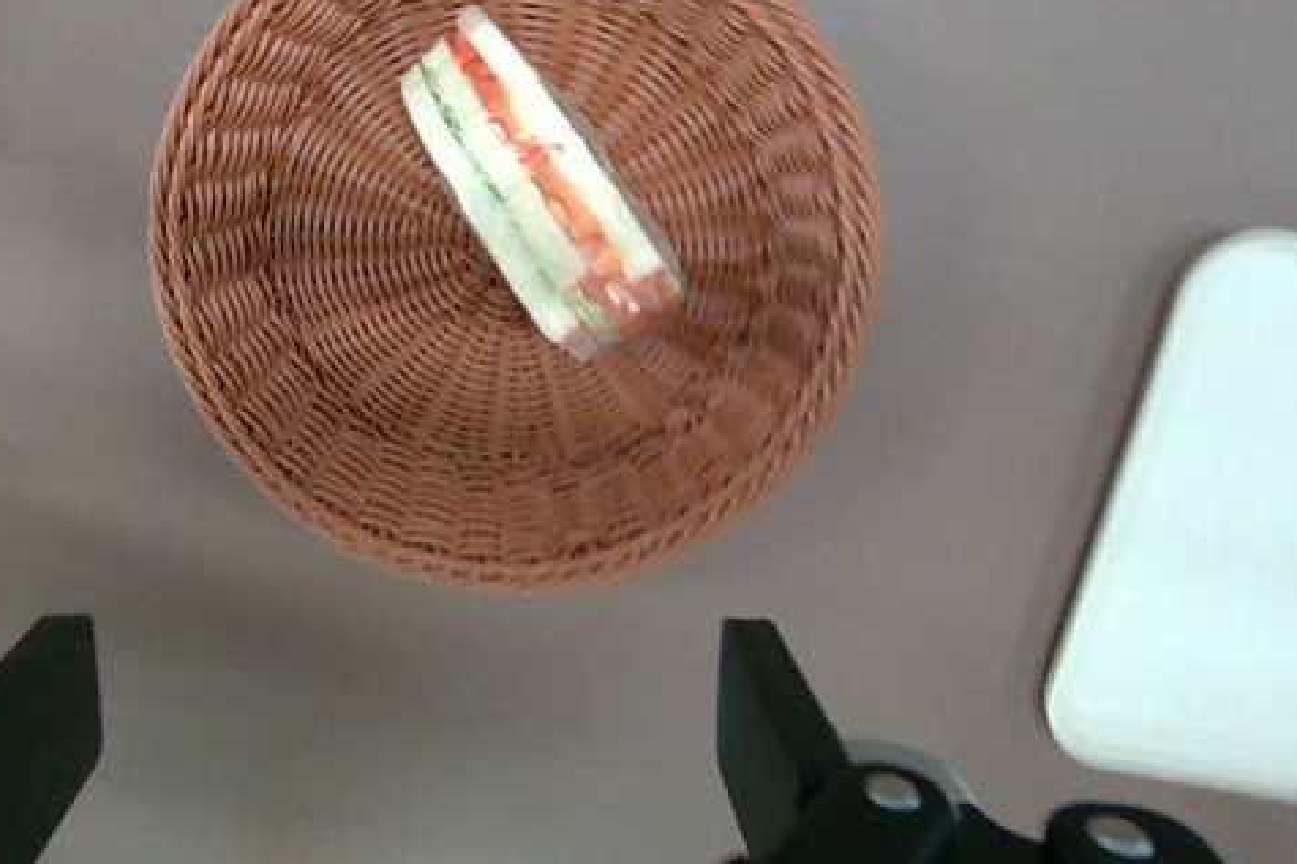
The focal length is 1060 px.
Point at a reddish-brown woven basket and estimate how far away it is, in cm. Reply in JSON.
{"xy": [358, 350], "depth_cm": 48.2}
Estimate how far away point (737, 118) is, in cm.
44.7
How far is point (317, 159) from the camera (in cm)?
46.2
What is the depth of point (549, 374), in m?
0.476
